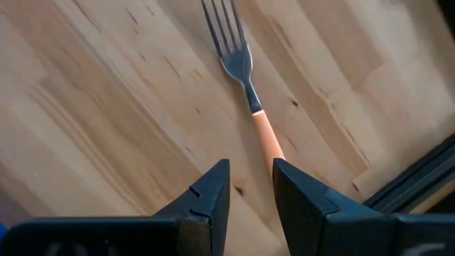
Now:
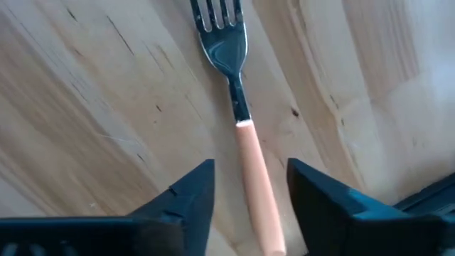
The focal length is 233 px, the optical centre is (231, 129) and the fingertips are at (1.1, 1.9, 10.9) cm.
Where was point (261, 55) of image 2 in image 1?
[263, 67]
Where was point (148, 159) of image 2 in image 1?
[193, 150]
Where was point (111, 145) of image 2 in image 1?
[168, 142]
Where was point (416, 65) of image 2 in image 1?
[379, 55]
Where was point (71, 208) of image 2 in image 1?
[142, 194]
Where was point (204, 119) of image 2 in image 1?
[229, 114]
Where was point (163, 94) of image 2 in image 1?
[200, 101]
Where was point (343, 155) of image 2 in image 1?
[340, 132]
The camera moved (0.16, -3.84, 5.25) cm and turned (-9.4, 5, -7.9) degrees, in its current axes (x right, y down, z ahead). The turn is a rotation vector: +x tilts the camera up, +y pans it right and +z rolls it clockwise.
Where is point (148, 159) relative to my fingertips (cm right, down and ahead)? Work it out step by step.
Same point in image 1: (193, 150)
Lens distortion: small
Corrected for the turn = (193, 150) rotated by (9.4, -5, 7.9) degrees = (172, 105)
Shift in y = 105 - 159 = -54 px
Pixels from centre = 105 - 129 = -24 px
Depth = (focal length * move down - pixels from centre * move ahead) / shift = (233 * (-3.84) - (-24) * 5.25) / (-54) = (-894.72 - (-126)) / (-54) = -768.72 / (-54) = 14.2 cm
Right of the camera = (x - centre x) * depth / focal length = (148 - 231) * 14.2 / 233 = -5.1 cm
Down from the camera = (y - centre y) * depth / focal length = (159 - 129) * 14.2 / 233 = 1.8 cm
Offset = (right, down, depth) - fingertips = (-5.1, 1.8, 14.2) - (1.1, 1.9, 10.9) = (-6.2, -0.1, 3.3) cm
Would closing now pinch that exact spot? no
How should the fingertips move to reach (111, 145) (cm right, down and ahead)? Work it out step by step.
Same point in image 1: (168, 142)
Lens distortion: small
Corrected for the turn = (168, 142) rotated by (9.4, -5, 7.9) degrees = (146, 93)
Shift in y = 93 - 145 = -52 px
Pixels from centre = 93 - 129 = -36 px
Depth = (focal length * move down - pixels from centre * move ahead) / shift = (233 * (-3.84) - (-36) * 5.25) / (-52) = (-894.72 - (-189)) / (-52) = -705.72 / (-52) = 13.6 cm
Right of the camera = (x - centre x) * depth / focal length = (111 - 231) * 13.6 / 233 = -7.0 cm
Down from the camera = (y - centre y) * depth / focal length = (145 - 129) * 13.6 / 233 = 0.9 cm
Offset = (right, down, depth) - fingertips = (-7.0, 0.9, 13.6) - (1.1, 1.9, 10.9) = (-8.1, -1.0, 2.7) cm
Would closing now pinch that exact spot? no
